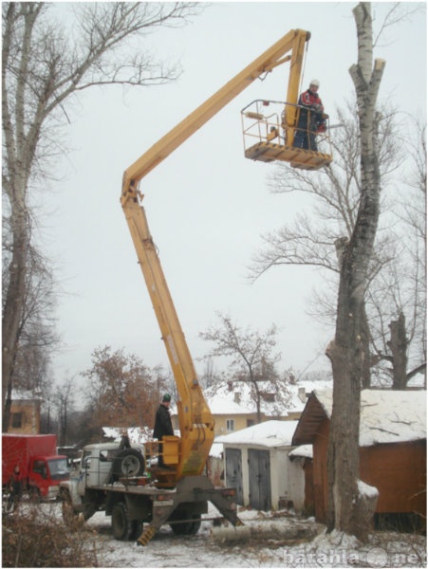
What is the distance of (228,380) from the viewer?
39.0 metres

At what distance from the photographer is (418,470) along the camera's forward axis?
16.1m

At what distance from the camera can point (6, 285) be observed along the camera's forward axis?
19.6m

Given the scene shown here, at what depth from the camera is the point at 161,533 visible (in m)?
14.9

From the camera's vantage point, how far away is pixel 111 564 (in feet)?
34.6

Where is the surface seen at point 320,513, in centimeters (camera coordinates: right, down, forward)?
(309, 667, 1755)

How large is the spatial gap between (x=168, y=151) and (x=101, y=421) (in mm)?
33809

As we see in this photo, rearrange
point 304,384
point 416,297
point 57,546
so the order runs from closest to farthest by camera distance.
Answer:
point 57,546 < point 416,297 < point 304,384

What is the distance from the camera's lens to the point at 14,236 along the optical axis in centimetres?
1250

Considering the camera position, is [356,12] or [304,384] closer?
[356,12]

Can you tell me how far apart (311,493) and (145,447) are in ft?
24.6

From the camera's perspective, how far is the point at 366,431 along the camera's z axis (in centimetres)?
1594

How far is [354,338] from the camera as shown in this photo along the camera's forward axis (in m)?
12.8

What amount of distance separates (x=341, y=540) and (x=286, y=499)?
28.5 feet

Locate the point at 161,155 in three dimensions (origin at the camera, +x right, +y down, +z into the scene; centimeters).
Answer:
(-129, -319, 1488)

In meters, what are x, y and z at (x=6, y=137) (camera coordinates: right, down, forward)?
(-4.36, -3.09, 12.65)

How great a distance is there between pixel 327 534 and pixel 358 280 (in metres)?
5.22

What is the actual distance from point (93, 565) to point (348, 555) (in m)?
4.68

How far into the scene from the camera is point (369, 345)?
2791cm

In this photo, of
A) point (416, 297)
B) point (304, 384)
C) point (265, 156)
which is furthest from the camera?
point (304, 384)

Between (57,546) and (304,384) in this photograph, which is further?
(304,384)

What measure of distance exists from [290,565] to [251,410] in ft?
167
